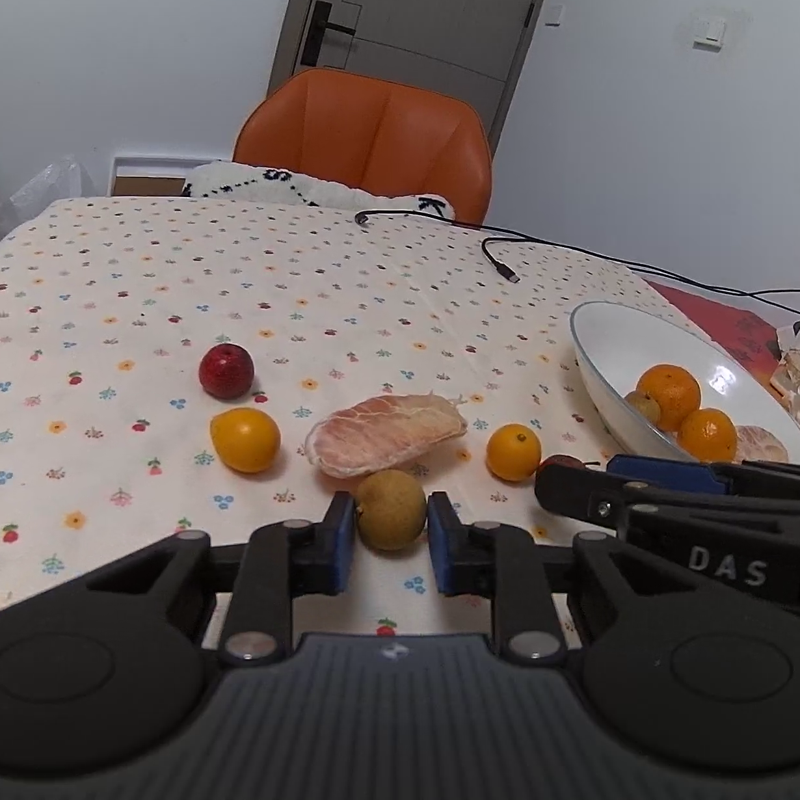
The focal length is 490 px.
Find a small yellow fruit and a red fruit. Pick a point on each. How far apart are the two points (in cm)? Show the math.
Small yellow fruit: pixel (244, 434), depth ≈ 17.3 cm
Red fruit: pixel (226, 367), depth ≈ 20.3 cm
Difference in the image plane ≈ 3.2 cm
Depth difference = 20.3 - 17.3 = 3.0 cm
Straight-line distance = sqrt(difference in the image plane^2 + depth difference^2) = sqrt(3.2^2 + 3.0^2) = 4.4 cm
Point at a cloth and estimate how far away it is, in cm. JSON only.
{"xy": [222, 179], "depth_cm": 74.3}
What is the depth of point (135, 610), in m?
0.06
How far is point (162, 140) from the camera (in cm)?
134.4
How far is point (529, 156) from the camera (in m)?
1.55
